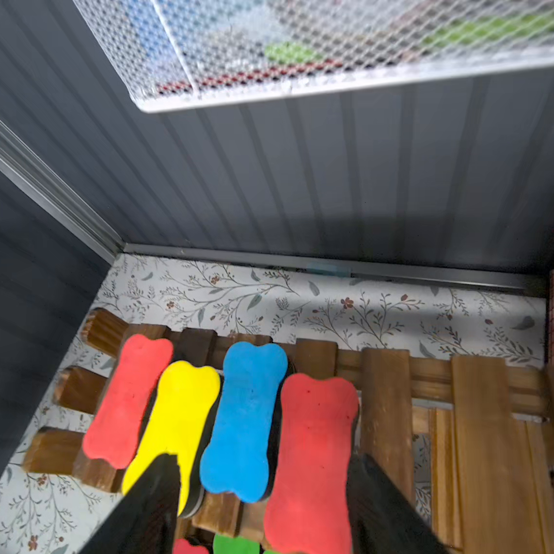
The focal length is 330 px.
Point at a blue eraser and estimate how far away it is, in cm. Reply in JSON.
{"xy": [233, 465], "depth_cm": 15.6}
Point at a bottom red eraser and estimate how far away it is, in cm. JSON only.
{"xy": [307, 526], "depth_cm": 13.5}
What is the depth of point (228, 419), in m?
0.168
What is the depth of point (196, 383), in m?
0.186
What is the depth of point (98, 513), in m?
0.463
